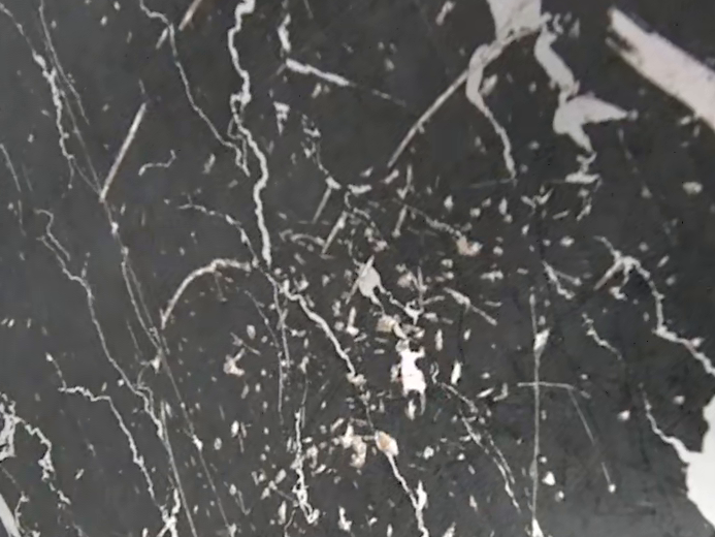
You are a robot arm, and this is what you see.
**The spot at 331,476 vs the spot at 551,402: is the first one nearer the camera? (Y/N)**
N

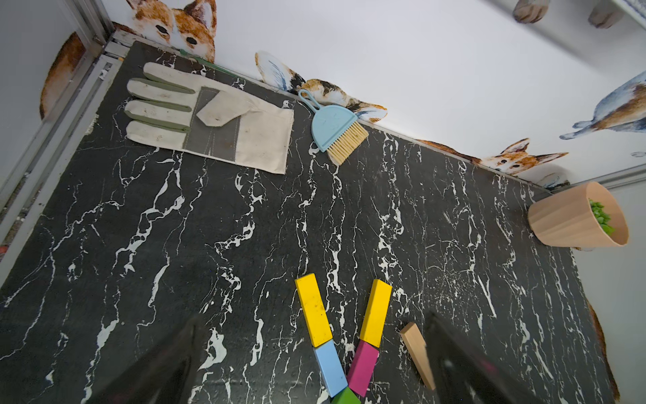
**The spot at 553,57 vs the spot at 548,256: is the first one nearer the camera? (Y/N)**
Y

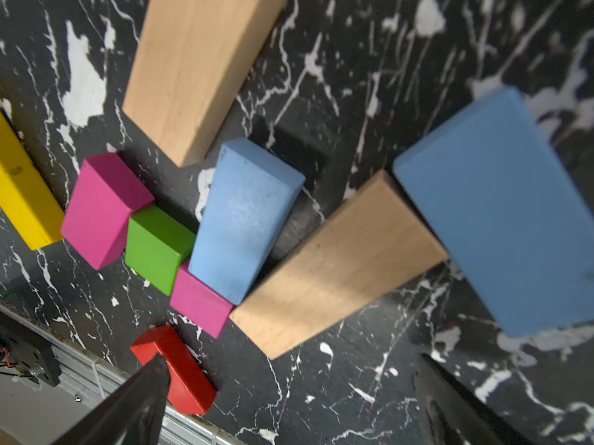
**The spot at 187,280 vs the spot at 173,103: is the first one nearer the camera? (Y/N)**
N

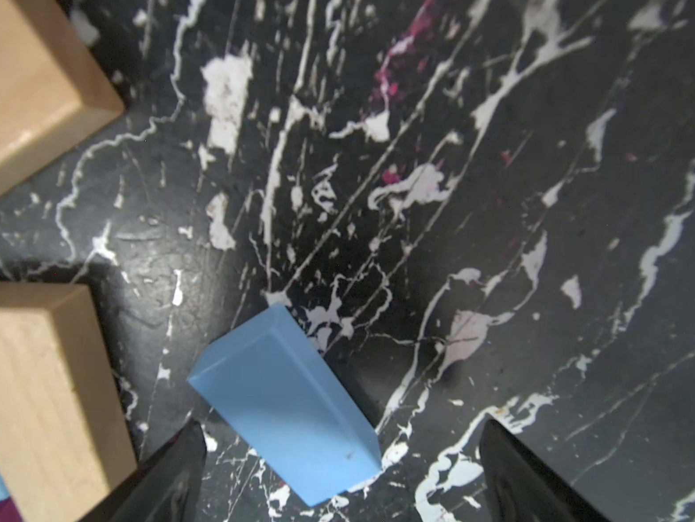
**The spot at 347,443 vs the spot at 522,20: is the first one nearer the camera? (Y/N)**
N

